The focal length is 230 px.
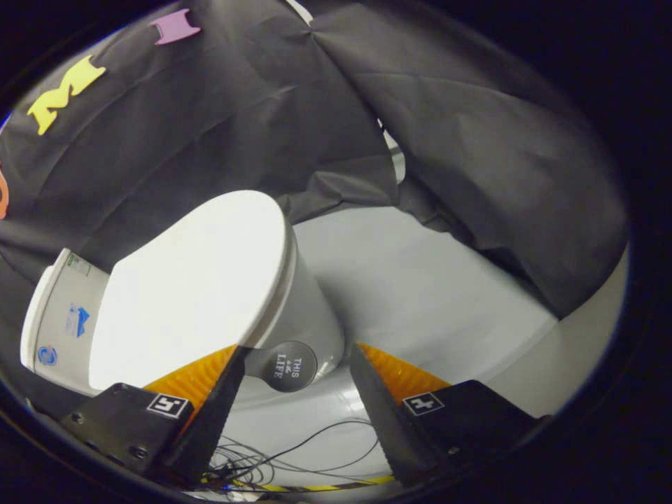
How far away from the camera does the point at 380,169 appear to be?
746 mm

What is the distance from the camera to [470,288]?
0.48 metres

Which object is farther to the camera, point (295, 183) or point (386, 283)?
point (295, 183)

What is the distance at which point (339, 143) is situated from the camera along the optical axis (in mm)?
735

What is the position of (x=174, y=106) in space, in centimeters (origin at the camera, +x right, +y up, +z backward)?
(-54.6, 62.7, -47.4)

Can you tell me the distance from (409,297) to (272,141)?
0.80 meters

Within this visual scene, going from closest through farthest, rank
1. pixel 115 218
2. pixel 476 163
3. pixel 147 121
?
pixel 476 163 < pixel 147 121 < pixel 115 218

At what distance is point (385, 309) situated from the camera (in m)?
0.51

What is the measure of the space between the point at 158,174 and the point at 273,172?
19.57 inches

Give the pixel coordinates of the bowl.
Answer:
[312, 315]

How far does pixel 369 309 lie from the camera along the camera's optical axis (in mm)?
523

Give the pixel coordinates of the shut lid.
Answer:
[193, 287]

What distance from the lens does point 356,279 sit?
60.5cm

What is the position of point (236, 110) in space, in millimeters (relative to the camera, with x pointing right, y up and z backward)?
(-343, 624, -624)

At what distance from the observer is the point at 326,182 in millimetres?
870

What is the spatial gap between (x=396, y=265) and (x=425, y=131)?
0.40 meters

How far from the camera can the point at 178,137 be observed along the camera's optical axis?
1.914 ft

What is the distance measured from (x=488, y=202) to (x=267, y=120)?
801mm

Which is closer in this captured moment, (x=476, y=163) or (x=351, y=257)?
(x=476, y=163)
